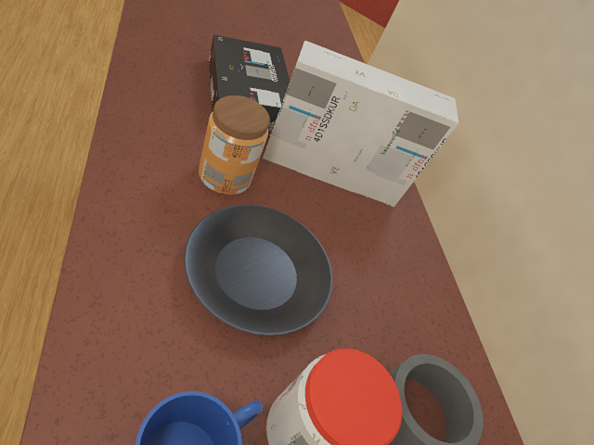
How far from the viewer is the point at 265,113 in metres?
0.526

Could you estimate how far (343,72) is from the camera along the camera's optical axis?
53.9 centimetres

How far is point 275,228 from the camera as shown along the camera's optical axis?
0.551m

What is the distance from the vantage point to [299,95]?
1.823 feet

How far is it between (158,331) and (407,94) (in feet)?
1.372

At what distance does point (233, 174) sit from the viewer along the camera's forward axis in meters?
0.541

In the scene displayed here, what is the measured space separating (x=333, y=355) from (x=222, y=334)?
153 millimetres

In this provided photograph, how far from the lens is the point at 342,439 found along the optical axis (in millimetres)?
307

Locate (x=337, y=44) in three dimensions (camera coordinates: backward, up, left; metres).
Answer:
(-0.961, 0.400, -0.090)

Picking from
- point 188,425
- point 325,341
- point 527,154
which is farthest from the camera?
point 527,154

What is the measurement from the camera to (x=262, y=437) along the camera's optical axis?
0.402 metres

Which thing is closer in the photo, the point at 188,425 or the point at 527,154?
the point at 188,425

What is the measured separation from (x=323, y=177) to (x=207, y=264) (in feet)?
0.813

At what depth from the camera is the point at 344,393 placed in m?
0.329

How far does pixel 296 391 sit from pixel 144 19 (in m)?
0.741

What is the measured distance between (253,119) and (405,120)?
0.198m

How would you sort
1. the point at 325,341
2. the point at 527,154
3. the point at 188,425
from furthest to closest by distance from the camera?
the point at 527,154
the point at 325,341
the point at 188,425

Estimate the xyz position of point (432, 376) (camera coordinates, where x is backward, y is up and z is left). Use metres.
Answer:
(-0.477, -0.170, -0.149)

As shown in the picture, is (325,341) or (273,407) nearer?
(273,407)

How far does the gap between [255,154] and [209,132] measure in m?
0.063

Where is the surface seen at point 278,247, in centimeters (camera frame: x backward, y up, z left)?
(-54.4, -3.3, 2.4)

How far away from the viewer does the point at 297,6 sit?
1.025m

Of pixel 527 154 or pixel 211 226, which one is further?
pixel 527 154
